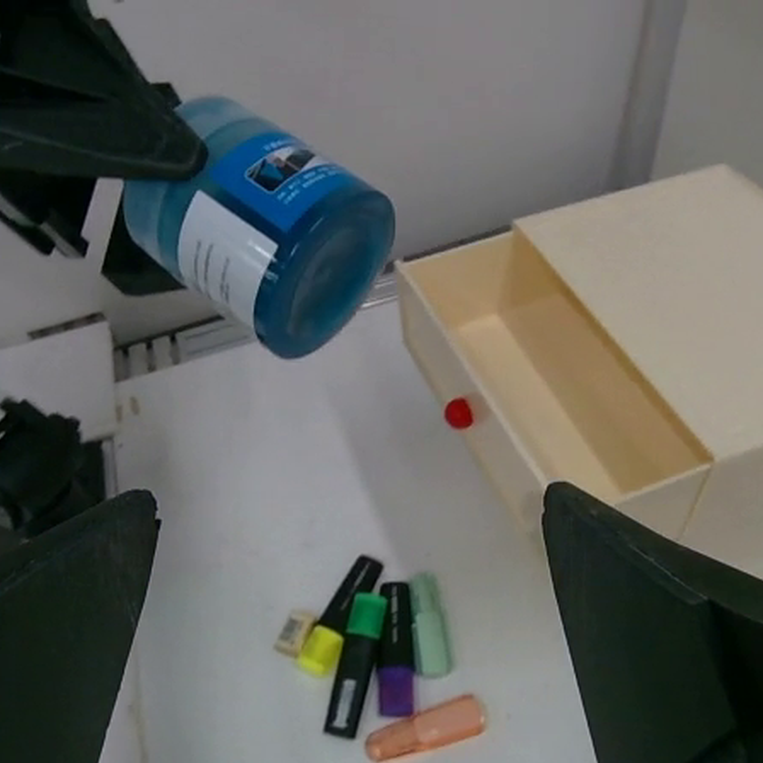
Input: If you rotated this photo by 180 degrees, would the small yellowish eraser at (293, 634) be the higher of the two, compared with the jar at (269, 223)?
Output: yes
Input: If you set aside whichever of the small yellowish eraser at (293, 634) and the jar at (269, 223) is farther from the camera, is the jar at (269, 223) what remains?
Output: yes
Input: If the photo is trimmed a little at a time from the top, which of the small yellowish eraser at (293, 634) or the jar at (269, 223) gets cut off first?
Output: the jar
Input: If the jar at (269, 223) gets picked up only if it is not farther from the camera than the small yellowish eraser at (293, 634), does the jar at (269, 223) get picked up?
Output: yes
